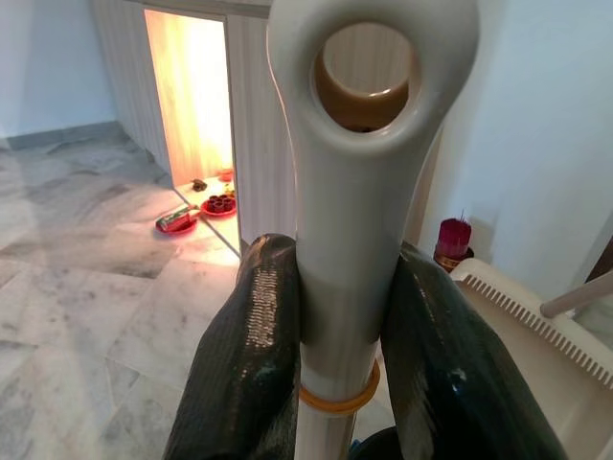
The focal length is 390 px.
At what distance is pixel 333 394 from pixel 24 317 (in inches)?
52.11

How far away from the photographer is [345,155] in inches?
2.40

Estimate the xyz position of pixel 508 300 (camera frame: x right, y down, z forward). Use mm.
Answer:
(206, 75, 411)

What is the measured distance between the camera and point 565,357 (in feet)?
1.260

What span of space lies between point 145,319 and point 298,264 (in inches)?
46.26

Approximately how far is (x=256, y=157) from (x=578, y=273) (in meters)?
0.845

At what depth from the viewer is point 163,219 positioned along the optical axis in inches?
58.94

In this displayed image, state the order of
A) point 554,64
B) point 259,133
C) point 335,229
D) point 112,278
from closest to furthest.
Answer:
point 335,229 < point 554,64 < point 259,133 < point 112,278

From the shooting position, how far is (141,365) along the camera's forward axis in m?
0.993

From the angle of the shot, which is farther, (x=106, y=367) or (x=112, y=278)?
(x=112, y=278)

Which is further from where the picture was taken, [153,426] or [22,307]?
[22,307]

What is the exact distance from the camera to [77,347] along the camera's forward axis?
1031mm

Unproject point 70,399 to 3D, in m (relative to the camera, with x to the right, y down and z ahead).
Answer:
(-0.565, 0.397, 0.912)

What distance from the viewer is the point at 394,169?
0.064m

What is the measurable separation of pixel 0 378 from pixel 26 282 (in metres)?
0.377

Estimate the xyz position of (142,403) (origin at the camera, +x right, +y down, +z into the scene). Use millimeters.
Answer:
(-396, 407, 908)

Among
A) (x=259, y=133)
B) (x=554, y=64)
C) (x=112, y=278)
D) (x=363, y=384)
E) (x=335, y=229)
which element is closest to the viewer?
(x=335, y=229)

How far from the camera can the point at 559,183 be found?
34.91 inches

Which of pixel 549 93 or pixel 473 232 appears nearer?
pixel 549 93

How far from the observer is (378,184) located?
64 mm

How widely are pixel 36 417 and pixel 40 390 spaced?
0.227 feet

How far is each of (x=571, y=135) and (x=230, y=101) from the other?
0.832m

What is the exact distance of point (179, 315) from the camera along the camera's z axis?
1.142m
